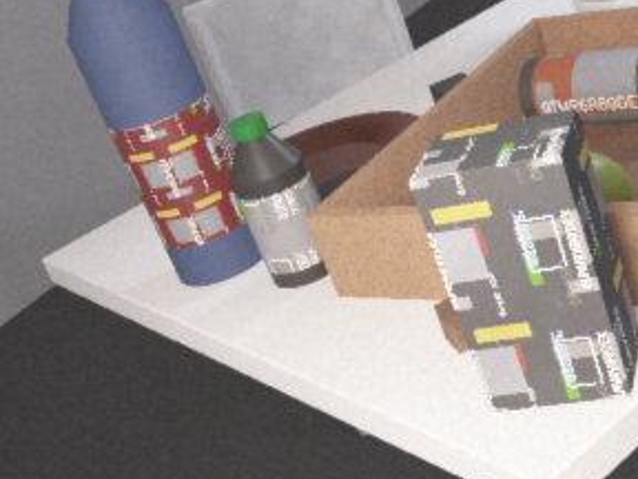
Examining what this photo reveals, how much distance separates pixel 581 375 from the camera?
0.712m

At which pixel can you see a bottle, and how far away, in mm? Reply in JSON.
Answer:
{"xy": [275, 200], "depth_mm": 979}

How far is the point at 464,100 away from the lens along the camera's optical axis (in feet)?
3.544

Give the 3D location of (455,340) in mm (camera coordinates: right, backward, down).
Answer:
(93, -820, 70)

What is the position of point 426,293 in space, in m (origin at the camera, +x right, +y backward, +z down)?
(0.081, -0.909, 0.042)

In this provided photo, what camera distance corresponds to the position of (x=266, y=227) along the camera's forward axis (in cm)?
99.2

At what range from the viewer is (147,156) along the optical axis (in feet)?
3.385

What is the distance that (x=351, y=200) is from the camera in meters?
0.961

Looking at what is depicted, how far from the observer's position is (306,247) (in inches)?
39.31

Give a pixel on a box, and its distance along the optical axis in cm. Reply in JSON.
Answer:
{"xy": [530, 262], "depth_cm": 68.3}

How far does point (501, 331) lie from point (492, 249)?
0.189 ft

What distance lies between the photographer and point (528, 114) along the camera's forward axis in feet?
3.595

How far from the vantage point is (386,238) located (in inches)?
35.50

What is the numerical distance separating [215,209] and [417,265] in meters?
0.229
